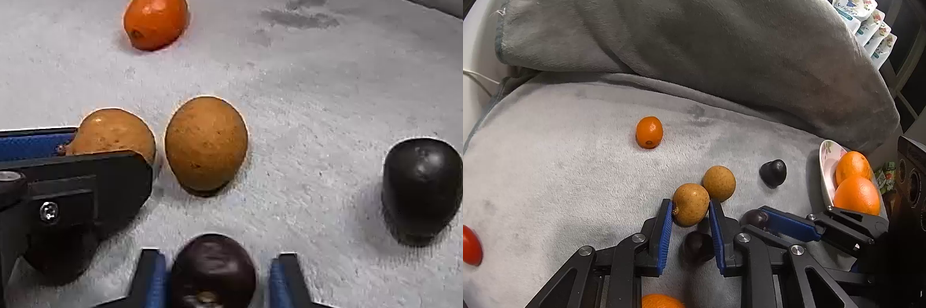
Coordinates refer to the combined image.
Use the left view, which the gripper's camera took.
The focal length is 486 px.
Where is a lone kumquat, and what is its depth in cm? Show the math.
Pixel: (156, 16)
Endpoints: (123, 26), (189, 10)
Size in the image = sqrt((189 - 123)^2 + (26 - 10)^2) = 68 px
Real size: about 2.8 cm
Distance = focal length * real size / size in the image = 486 * 2.8 / 68 = 20.0 cm
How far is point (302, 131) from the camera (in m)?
0.155
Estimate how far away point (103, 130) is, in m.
0.143
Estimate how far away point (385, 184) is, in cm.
12.2
